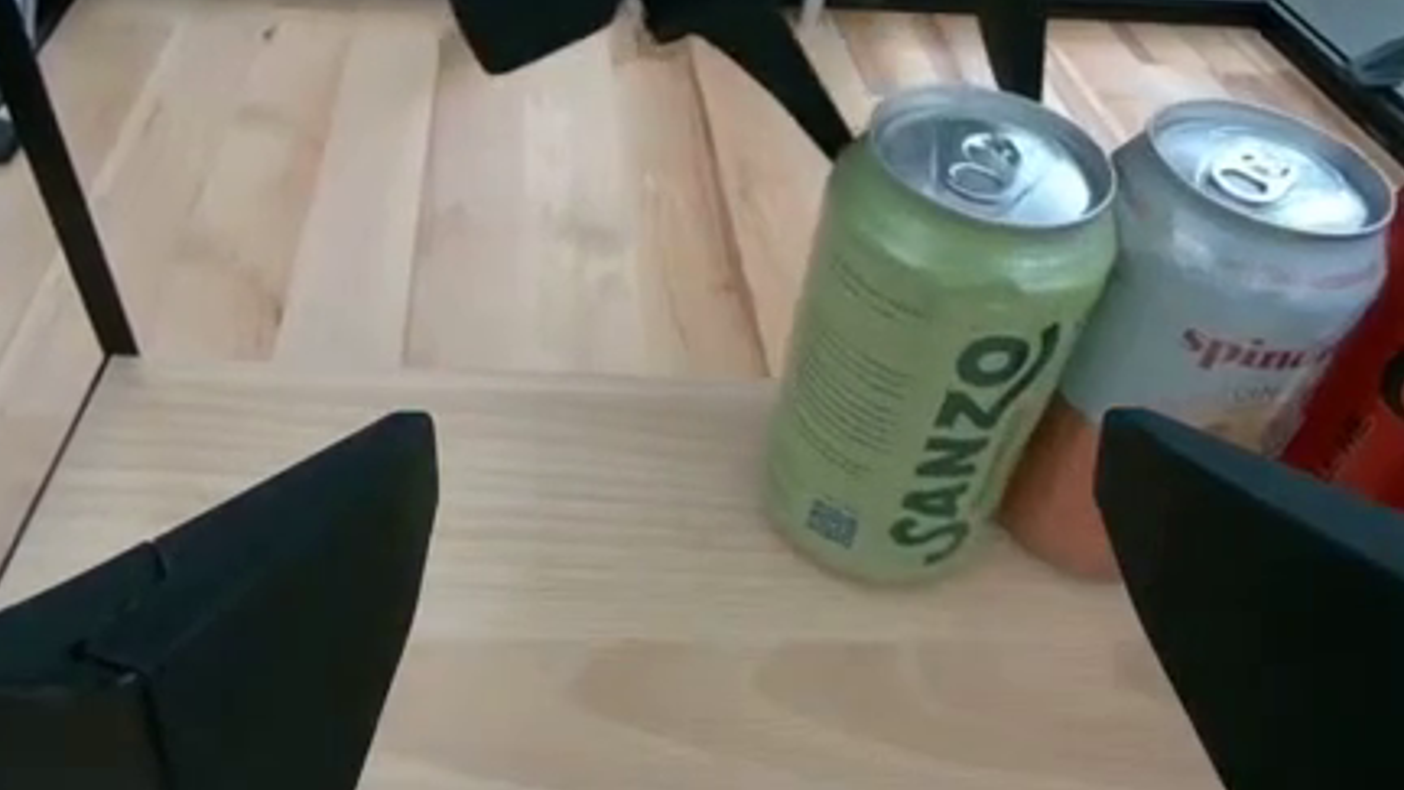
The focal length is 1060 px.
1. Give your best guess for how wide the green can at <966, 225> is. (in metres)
Approximately 0.062 metres.
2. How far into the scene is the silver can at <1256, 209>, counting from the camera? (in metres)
Looks like 0.233 metres.
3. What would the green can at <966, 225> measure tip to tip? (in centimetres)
I'd guess 13.3 centimetres.
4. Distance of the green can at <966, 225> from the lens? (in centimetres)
The depth is 21.8 centimetres.
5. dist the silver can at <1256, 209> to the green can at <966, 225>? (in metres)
Looks like 0.071 metres.
